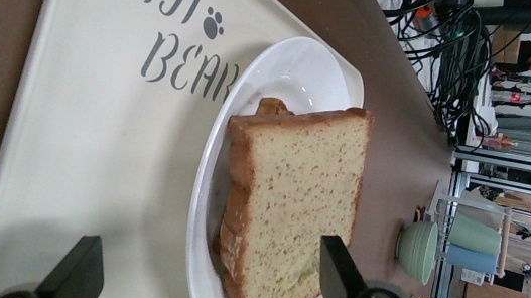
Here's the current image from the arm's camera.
[INFO] object width the green bowl (centimeters): 7.8
[INFO] the plate at (297, 70) depth value (centimeters): 30.0
